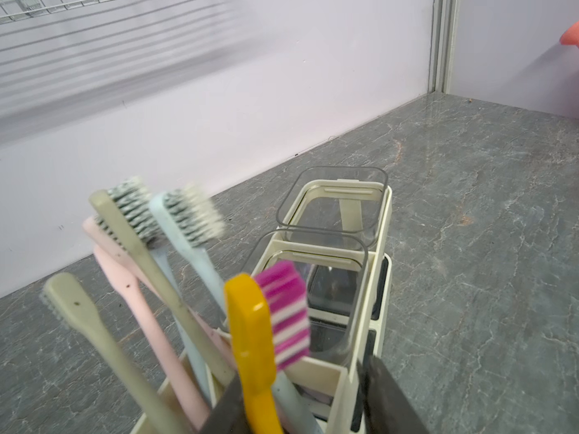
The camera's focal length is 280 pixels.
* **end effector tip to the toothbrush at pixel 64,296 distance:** 98 mm
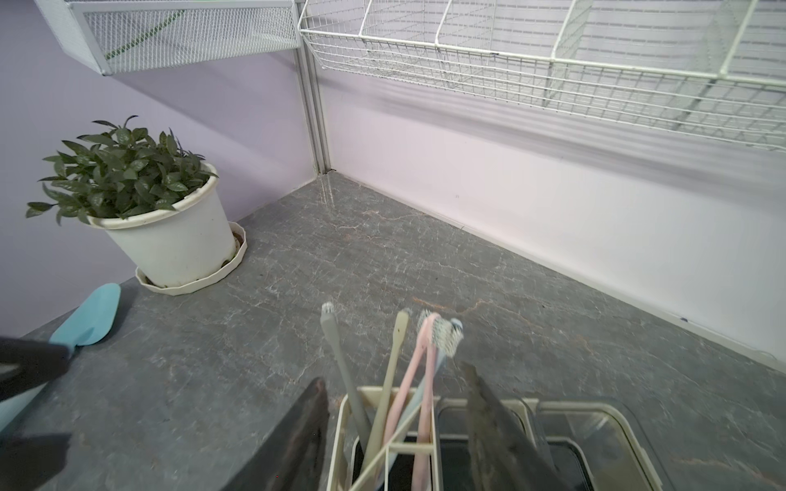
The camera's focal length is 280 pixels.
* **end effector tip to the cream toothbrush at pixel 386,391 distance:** 139 mm
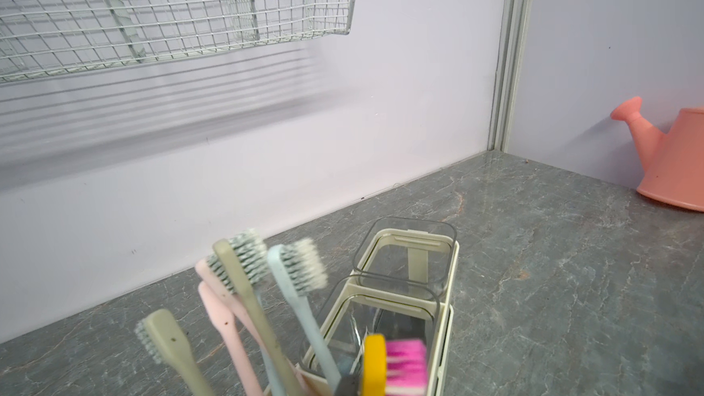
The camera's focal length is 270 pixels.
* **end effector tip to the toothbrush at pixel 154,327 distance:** 84 mm
